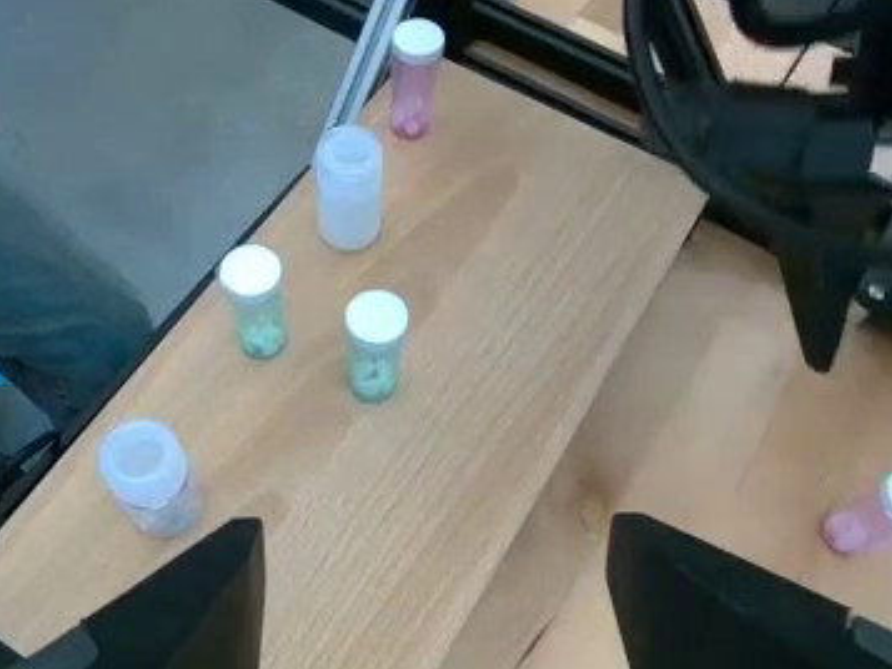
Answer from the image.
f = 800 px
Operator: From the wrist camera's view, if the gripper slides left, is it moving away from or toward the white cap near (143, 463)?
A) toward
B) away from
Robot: A)
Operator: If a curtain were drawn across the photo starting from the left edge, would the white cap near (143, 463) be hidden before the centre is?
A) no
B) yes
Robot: B)
